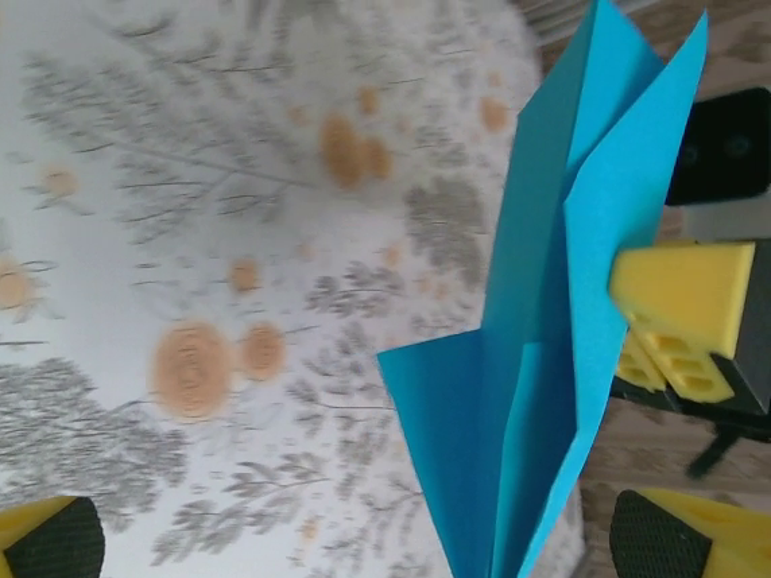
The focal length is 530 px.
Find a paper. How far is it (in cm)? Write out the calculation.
Location: (499, 403)
Edge pixels: (435, 525), (634, 27)
Span in pixels = √((634 - 435)² + (525 - 27)²) = 536 px
Actual span ≈ 16.1 cm
Depth = focal length × actual span / span in pixels = 530 × 16.1 / 536 = 15.9 cm
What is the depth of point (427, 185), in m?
0.418
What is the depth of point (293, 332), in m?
0.278
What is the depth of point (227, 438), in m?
0.238
